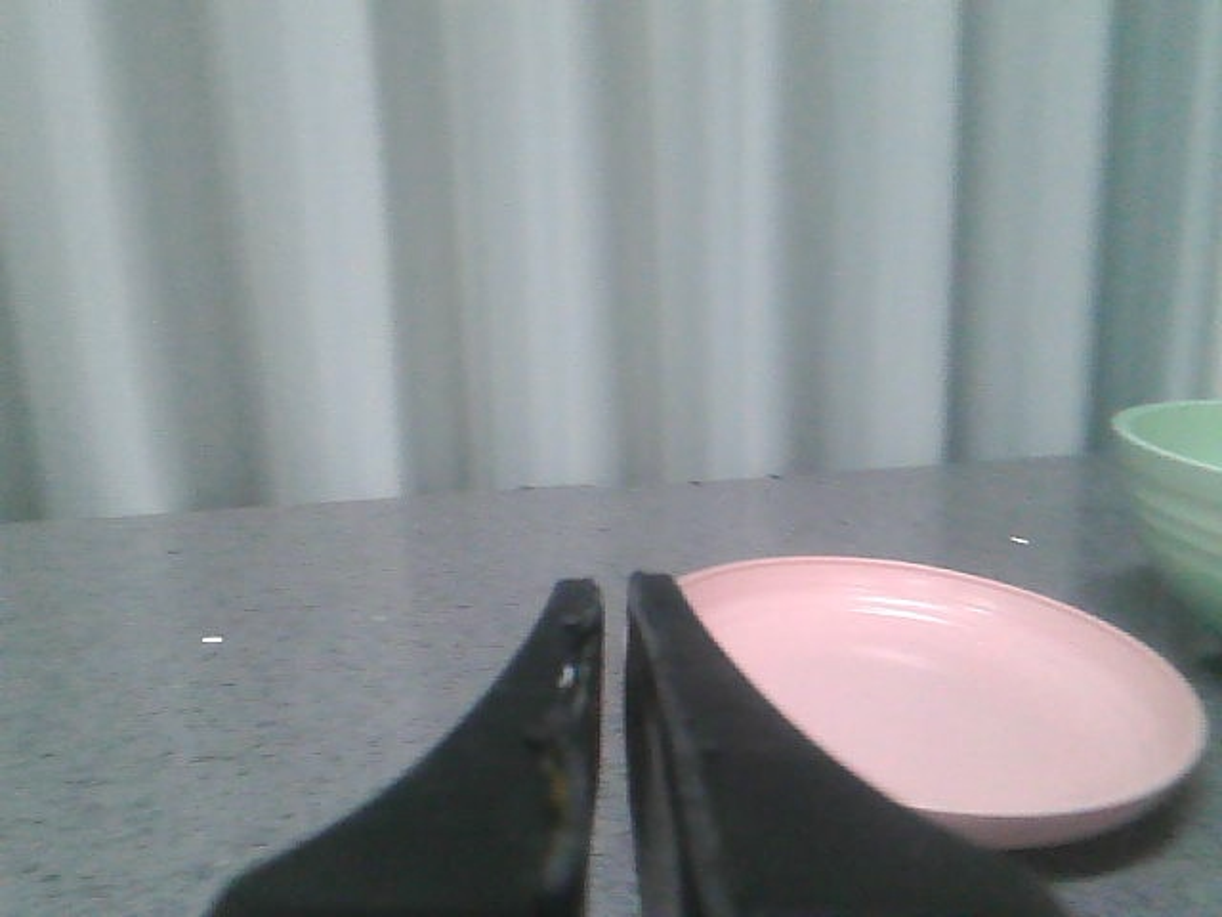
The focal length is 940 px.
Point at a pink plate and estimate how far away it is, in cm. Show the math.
Position in the image: (990, 705)
Edges: (710, 567), (1164, 794)
Span in pixels = sqrt((1164 - 710)^2 + (794 - 567)^2) = 508 px
Actual span ≈ 20.2 cm
Depth = focal length * actual span / span in pixels = 940 * 20.2 / 508 = 37.4 cm
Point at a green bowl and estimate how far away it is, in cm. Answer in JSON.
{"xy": [1180, 554], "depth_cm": 38.2}
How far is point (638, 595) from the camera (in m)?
0.110
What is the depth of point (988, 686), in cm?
39.0
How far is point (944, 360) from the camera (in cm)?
72.4
